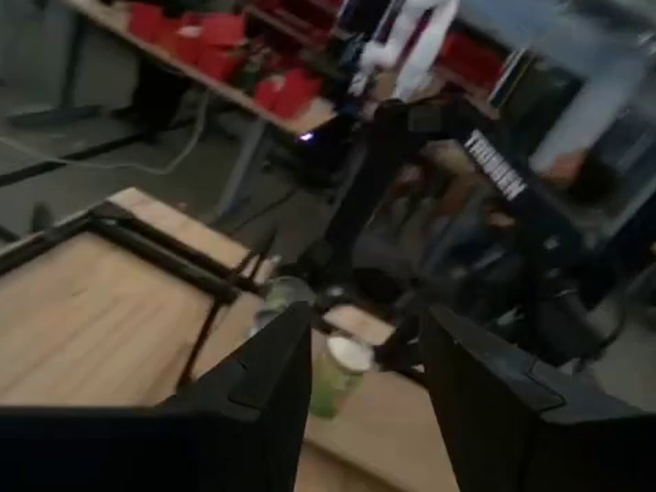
The surface at (4, 206) and the surface at (107, 101): which of them is farther from the lens?
surface at (107, 101)
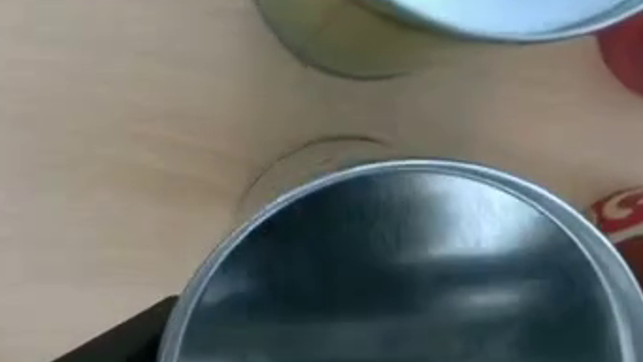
The surface at (489, 298) and the surface at (29, 247): which of them is farther from the lens?
surface at (29, 247)
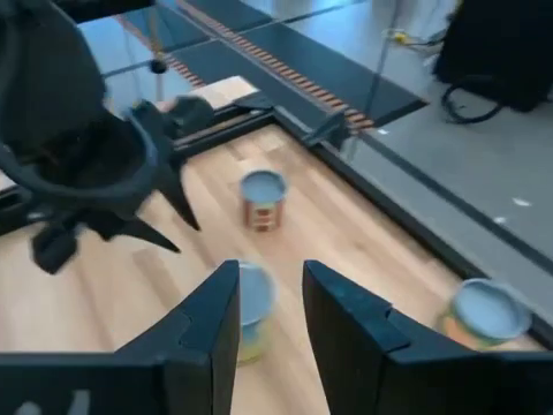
The surface at (204, 83) and the surface at (262, 17): which of them is farther from the lens?
surface at (262, 17)
